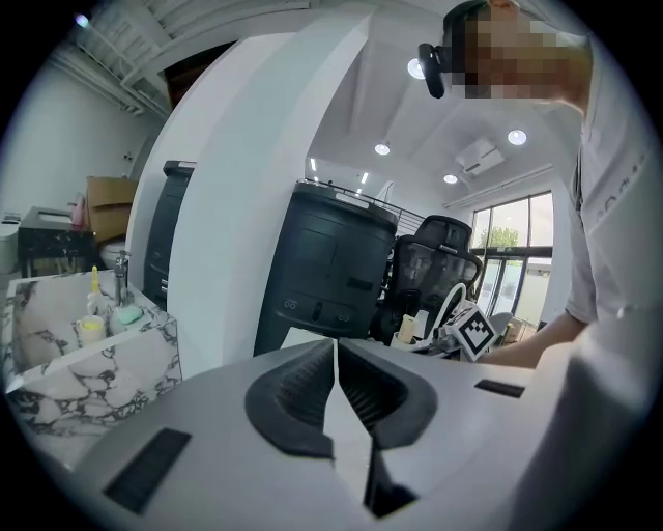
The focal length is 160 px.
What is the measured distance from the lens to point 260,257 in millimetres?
436

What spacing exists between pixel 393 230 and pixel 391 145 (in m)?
5.819

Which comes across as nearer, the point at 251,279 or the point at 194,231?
the point at 194,231

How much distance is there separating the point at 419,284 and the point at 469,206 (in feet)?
22.477

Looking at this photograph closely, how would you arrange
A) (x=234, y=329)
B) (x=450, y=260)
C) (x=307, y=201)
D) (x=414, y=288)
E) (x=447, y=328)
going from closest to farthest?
(x=447, y=328), (x=234, y=329), (x=307, y=201), (x=450, y=260), (x=414, y=288)

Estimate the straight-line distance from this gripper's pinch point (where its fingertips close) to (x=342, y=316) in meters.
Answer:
0.560

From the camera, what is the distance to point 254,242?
37.3cm

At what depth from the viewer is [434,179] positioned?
16.728ft

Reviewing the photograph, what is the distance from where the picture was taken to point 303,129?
1.310 feet

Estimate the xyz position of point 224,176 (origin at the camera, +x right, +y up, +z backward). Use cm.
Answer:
(-25.0, 20.0, -29.8)

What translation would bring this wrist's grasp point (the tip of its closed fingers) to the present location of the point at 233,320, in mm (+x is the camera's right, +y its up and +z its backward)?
(-263, -101, -249)

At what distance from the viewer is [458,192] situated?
484.1 cm

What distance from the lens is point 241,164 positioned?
297mm

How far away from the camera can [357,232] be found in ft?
2.041

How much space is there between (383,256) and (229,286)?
58.5 cm

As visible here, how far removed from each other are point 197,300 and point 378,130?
623.7 cm

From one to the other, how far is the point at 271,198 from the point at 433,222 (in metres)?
0.801

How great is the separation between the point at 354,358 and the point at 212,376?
0.076 m

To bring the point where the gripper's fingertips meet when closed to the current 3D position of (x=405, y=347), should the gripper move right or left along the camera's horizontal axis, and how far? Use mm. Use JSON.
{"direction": "right", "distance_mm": 217}

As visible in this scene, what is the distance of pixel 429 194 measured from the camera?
5277 mm

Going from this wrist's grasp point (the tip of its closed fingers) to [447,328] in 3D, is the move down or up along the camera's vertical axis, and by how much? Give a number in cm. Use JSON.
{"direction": "down", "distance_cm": 6.3}

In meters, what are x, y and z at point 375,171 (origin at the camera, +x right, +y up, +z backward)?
(1.679, 3.412, -5.296)

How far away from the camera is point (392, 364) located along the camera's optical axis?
6.6 cm

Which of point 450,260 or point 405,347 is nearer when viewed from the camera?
point 405,347

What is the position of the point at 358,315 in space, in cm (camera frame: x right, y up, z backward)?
(12.2, -23.3, -65.2)

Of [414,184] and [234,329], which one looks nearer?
[234,329]

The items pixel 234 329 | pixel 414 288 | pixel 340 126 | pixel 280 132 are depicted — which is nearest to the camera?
pixel 280 132
